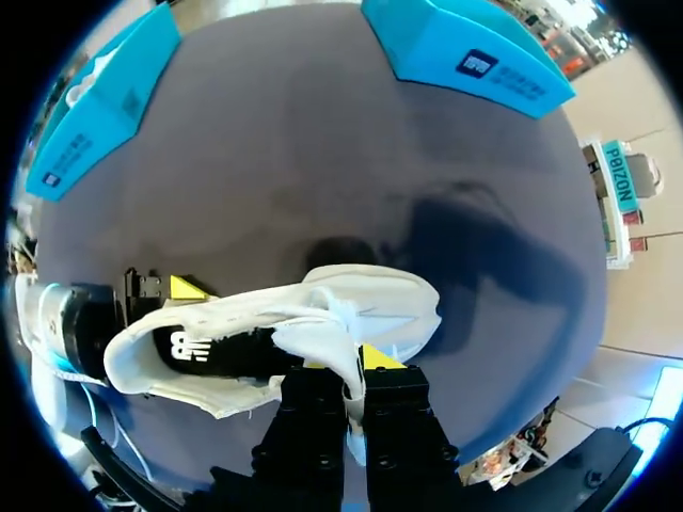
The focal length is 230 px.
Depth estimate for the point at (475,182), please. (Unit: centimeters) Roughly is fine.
The camera is 25 cm from the point at (475,182).

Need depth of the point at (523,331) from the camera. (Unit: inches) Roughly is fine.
10 in from the camera.

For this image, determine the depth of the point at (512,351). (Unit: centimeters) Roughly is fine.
Close to 26 cm.

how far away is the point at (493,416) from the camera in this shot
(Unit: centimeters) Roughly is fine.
Around 25 cm.

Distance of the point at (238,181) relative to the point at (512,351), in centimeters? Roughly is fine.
Close to 43 cm.

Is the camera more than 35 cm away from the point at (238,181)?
no

